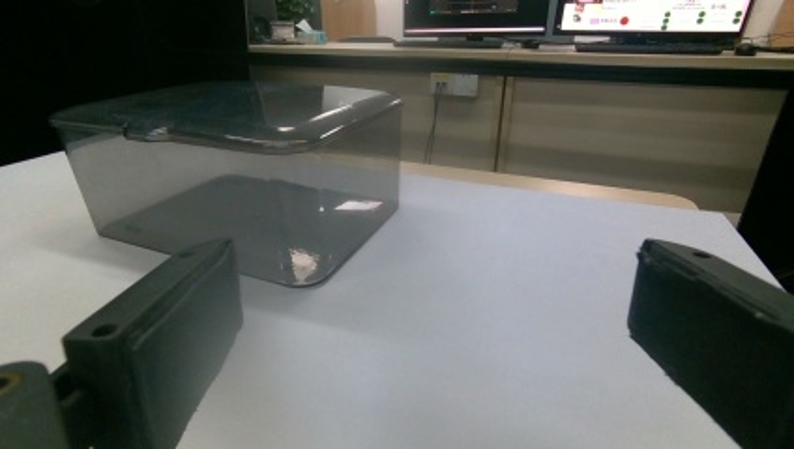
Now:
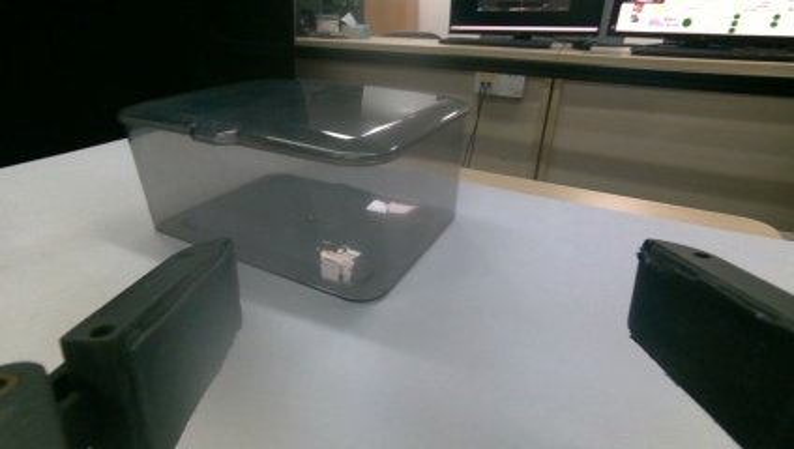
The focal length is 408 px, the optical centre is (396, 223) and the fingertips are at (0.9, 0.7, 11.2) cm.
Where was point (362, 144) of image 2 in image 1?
[293, 134]
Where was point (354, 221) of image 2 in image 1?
[299, 214]
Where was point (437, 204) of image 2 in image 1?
[381, 195]
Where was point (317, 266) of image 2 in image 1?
[261, 258]
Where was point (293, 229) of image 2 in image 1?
[234, 223]
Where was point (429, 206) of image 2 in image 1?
[373, 197]
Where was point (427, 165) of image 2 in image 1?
[365, 154]
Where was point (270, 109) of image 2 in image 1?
[205, 107]
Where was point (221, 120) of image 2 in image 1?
[154, 119]
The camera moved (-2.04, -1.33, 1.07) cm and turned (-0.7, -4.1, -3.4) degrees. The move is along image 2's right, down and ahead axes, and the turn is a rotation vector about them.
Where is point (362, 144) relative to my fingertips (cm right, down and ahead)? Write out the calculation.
Match in image 1: (293, 134)
Lens distortion: small
Without the rotation = (293, 134) rotated by (0.7, 4.1, 3.4) degrees = (329, 125)
Disparity in x = 329 - 362 = -33 px
Pixels from centre = 329 - 396 = -67 px
Depth = (focal length * move right - pixels from centre * move ahead) / disparity = (408 * (-2.04) - (-67) * 1.07) / (-33) = (-832.32 - (-71.69)) / (-33) = -760.63 / (-33) = 23.0 cm
Right of the camera = (x - centre x) * depth / focal length = (362 - 396) * 23.0 / 408 = -1.9 cm
Down from the camera = (y - centre y) * depth / focal length = (144 - 223) * 23.0 / 408 = -4.5 cm
From the fingertips = (right, down, depth) - fingertips = (-1.9, -4.5, 23.0) - (0.9, 0.7, 11.2) = (-2.8, -5.2, 11.8) cm
Is that point where the fingertips would close? no
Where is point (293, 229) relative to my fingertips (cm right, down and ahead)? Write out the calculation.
Match in image 1: (234, 223)
Lens distortion: small
Without the rotation = (234, 223) rotated by (0.7, 4.1, 3.4) degrees = (267, 210)
Disparity in x = 267 - 293 = -26 px
Pixels from centre = 267 - 396 = -129 px
Depth = (focal length * move right - pixels from centre * move ahead) / disparity = (408 * (-2.04) - (-129) * 1.07) / (-26) = (-832.32 - (-138.03)) / (-26) = -694.29 / (-26) = 26.7 cm
Right of the camera = (x - centre x) * depth / focal length = (293 - 396) * 26.7 / 408 = -6.7 cm
Down from the camera = (y - centre y) * depth / focal length = (229 - 223) * 26.7 / 408 = 0.4 cm
From the fingertips = (right, down, depth) - fingertips = (-6.7, 0.4, 26.7) - (0.9, 0.7, 11.2) = (-7.6, -0.3, 15.5) cm
Is that point where the fingertips would close? no
